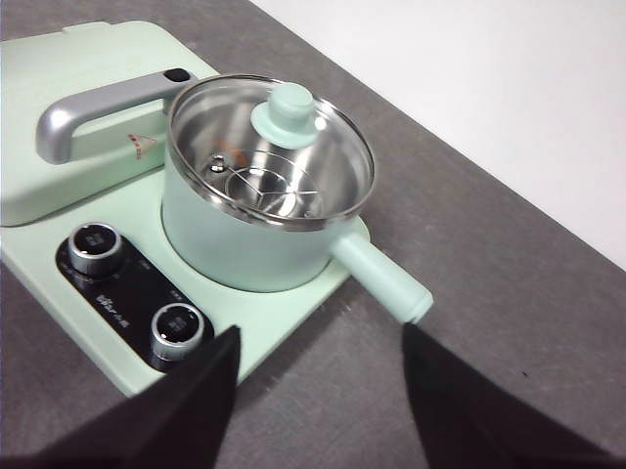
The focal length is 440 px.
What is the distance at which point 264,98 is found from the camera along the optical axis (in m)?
0.37

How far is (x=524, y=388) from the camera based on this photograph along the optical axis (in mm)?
443

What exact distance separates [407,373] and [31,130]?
1.113 feet

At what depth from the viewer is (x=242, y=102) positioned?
361 mm

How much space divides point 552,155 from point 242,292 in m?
0.50

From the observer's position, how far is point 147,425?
0.07 metres

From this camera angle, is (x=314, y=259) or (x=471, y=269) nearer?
(x=314, y=259)

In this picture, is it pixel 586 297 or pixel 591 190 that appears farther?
pixel 591 190

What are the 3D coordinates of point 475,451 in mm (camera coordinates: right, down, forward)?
(27, 38, 77)

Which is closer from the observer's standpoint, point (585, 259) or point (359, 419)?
point (359, 419)

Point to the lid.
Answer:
[271, 147]

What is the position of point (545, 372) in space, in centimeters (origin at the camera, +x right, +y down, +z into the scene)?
(23.5, 14.7, 46.4)

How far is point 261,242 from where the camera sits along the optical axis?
0.977ft

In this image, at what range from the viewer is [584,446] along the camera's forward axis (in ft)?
0.22

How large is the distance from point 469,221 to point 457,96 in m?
0.20

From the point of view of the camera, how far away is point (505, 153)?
661mm

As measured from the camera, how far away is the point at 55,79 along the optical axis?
37.3cm

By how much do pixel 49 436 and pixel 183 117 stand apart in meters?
0.23
